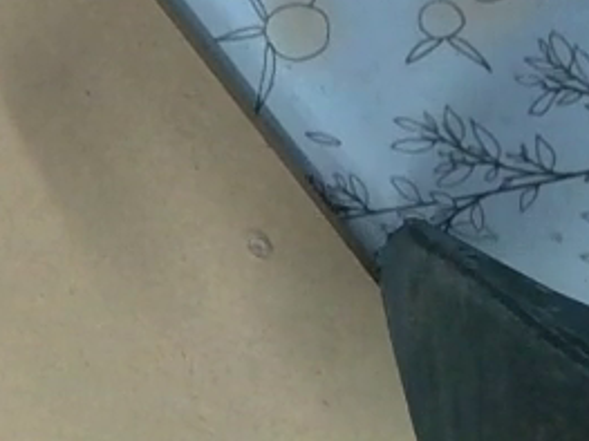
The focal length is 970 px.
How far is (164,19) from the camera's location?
0.159 meters

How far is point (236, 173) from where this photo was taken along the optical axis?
167 mm

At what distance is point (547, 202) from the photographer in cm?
14.5

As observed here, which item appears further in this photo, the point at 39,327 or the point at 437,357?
the point at 39,327

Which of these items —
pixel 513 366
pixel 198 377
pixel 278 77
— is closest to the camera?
pixel 513 366

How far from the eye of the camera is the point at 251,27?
153 millimetres

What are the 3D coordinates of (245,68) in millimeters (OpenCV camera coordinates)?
(-8, -25, 157)

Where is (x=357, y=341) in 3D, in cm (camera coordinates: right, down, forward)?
(1.0, 2.0, 17.2)

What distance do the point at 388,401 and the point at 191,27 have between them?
0.237 feet

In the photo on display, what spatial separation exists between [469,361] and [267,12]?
0.201ft

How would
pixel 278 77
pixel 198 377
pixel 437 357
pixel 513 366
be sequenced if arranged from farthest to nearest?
1. pixel 198 377
2. pixel 278 77
3. pixel 437 357
4. pixel 513 366

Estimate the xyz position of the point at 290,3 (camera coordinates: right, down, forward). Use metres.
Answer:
(-0.001, -0.033, 0.148)

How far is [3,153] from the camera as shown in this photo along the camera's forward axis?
0.631 ft

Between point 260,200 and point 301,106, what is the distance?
0.067 feet

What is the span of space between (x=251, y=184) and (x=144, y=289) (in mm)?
38

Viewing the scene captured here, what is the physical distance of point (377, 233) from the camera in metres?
0.160

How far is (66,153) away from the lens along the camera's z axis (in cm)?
18.4

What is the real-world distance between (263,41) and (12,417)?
12.7 centimetres

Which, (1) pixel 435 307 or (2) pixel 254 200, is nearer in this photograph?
(1) pixel 435 307

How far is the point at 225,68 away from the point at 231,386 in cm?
6.5

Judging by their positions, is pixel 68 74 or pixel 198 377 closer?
pixel 68 74

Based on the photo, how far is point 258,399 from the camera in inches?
7.45

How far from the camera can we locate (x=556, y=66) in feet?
0.443
